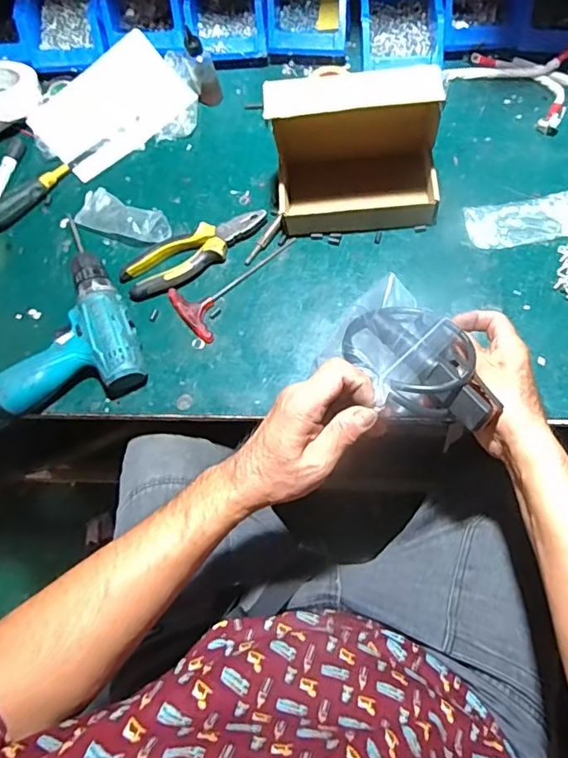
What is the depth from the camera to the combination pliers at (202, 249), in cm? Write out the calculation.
Opposite edges: (130, 287), (266, 215)
True span across the line of sight: about 20.3 cm
Span in the image = sqrt((266 - 130)^2 + (287 - 215)^2) = 154 px
Focal length: about 530 px
Depth = focal length * true span / span in the image = 530 * 20.3 / 154 = 69.9 cm
